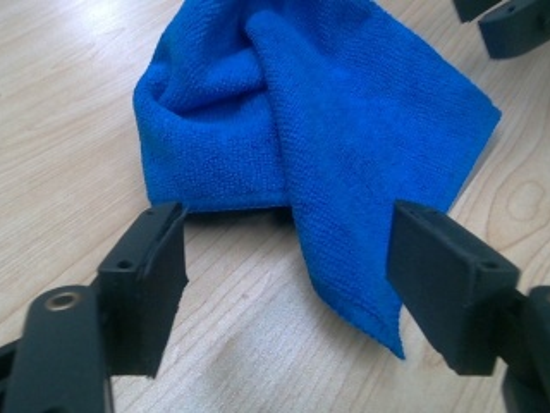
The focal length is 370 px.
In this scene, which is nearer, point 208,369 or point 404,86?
point 208,369

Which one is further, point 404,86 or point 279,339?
point 404,86

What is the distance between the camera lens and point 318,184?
0.140m

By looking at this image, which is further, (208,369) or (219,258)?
(219,258)

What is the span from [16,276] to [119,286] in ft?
0.409

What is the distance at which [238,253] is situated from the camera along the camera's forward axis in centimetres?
15.9

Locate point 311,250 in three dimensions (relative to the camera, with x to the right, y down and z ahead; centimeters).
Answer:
(1.3, 1.6, 13.5)

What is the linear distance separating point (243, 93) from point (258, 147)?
0.102ft

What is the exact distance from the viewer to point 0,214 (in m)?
0.175

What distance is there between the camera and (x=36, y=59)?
0.833 ft

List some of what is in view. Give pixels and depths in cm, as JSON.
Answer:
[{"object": "blue cloth", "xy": [311, 138], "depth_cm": 14.5}]

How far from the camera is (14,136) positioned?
0.207m

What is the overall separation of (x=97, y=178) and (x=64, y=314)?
143 mm

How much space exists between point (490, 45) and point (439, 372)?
13.6 cm

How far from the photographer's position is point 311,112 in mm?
152

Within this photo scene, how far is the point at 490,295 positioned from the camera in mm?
71

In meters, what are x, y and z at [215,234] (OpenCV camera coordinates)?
(-0.027, 0.013, 0.165)

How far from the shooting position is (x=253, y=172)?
0.479ft
